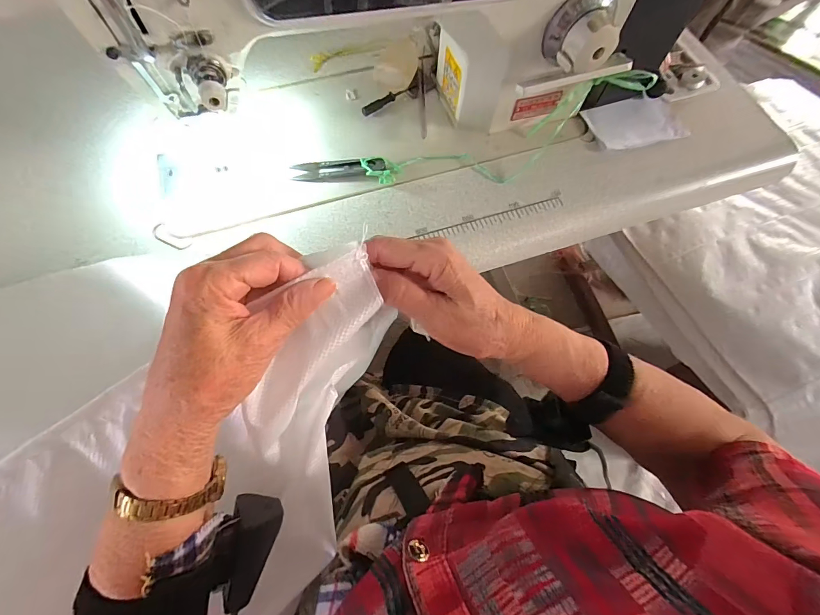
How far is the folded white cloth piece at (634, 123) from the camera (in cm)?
42.7
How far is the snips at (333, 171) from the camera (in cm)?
39.5
